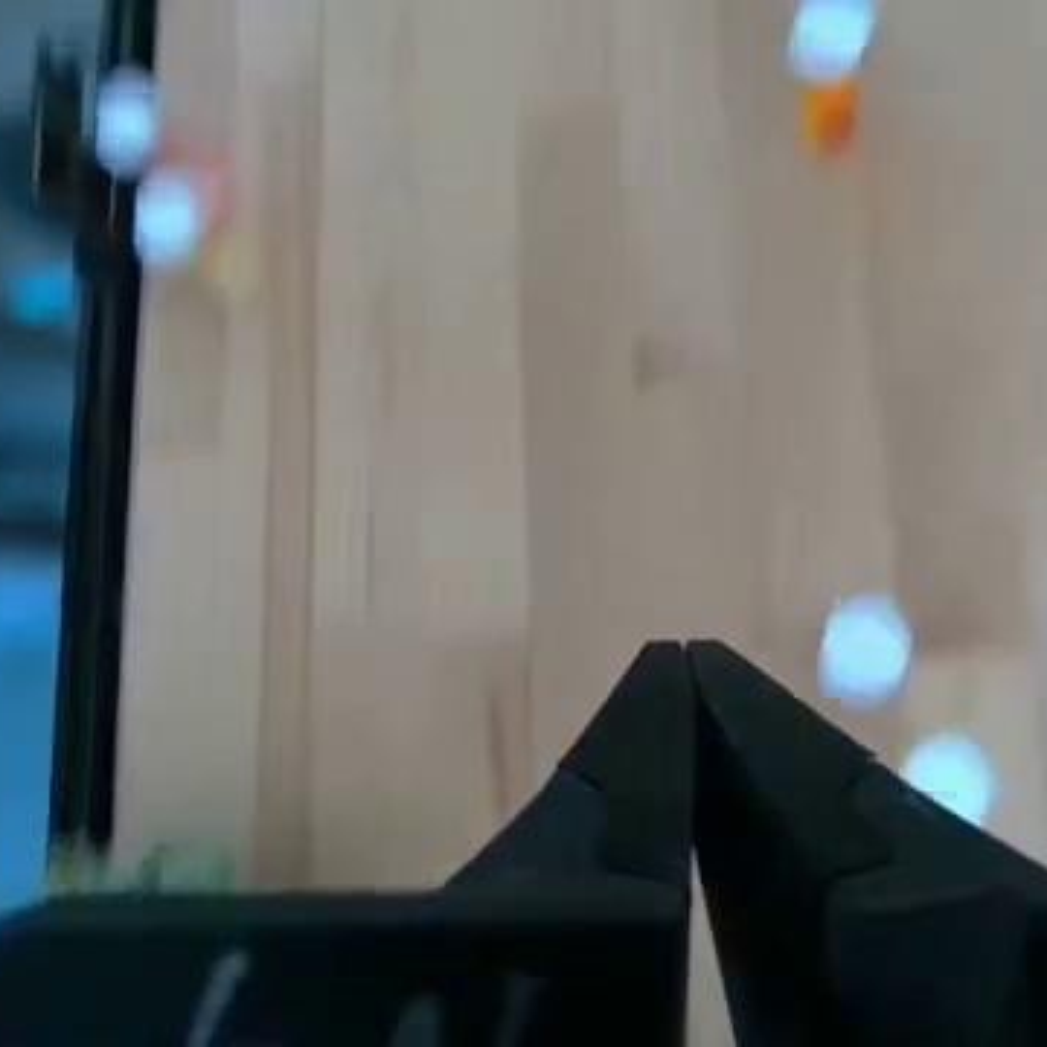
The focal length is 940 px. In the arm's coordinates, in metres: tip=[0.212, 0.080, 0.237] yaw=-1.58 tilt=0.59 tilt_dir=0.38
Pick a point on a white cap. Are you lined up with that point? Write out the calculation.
White cap: at (871, 635)
Where the gripper would land: (798, 687)
Gap right in the picture ≈ 0.027 m
Gap up in the picture ≈ 0.018 m
Picture right, in the arm's axes = (cos(yaw), sin(yaw)) = (cos(-1.58), sin(-1.58)) = (-0.009, -1.000)
Picture up, in the arm's axes = (-sin(yaw), cos(yaw)) = (1.000, -0.009)
Move = gap right × picture right + gap up × picture up = 0.027 × (-0.009, -1.000) + 0.018 × (1.000, -0.009) = (0.018, -0.027) m
New position = tip + move = (0.212, 0.080) + (0.018, -0.027) = (0.230, 0.053) m
Length of the move = √(0.018² + (-0.027)²) = 0.032 m
Lined up (within 0.02 m)? 0.032 ≥ 0.02, so no
